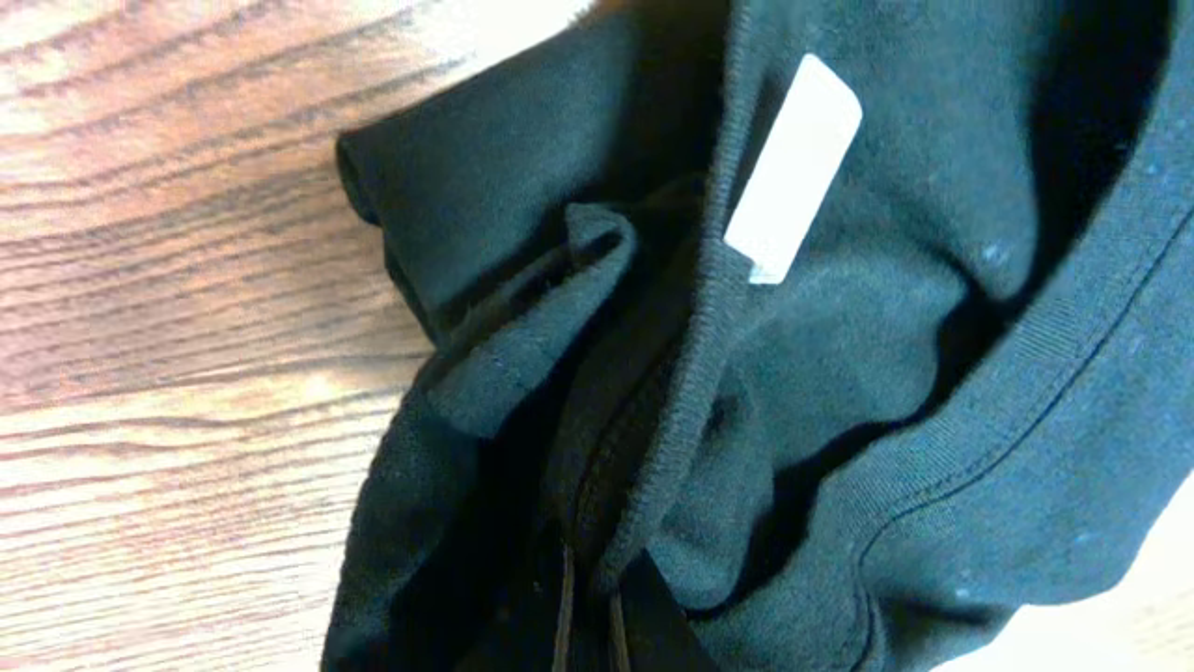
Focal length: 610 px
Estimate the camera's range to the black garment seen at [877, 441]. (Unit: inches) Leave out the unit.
6.9
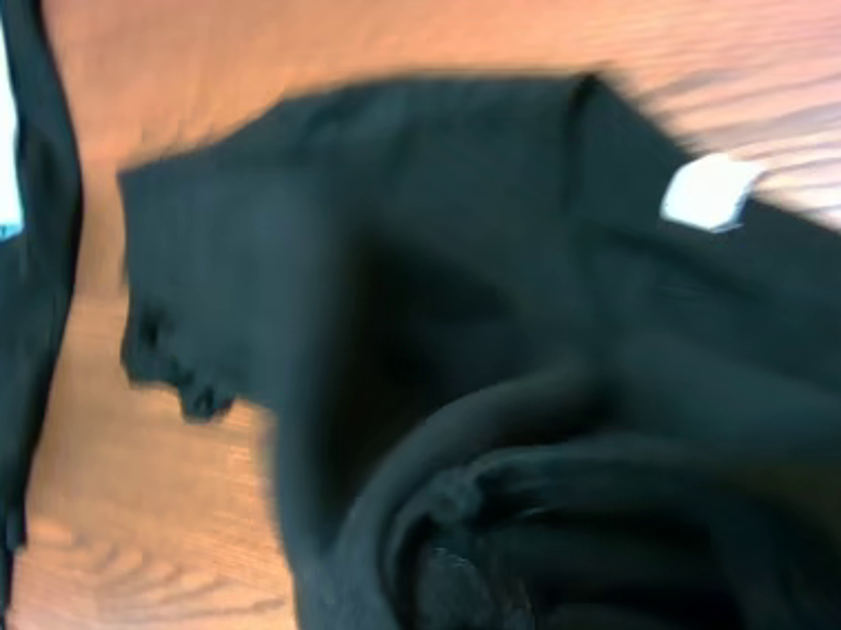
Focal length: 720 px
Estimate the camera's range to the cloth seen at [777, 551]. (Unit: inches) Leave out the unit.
9.6
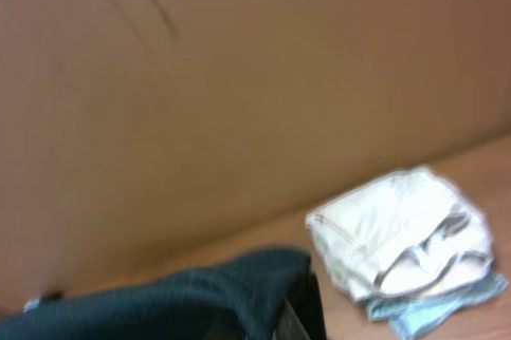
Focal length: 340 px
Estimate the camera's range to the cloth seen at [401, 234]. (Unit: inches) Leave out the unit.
23.8
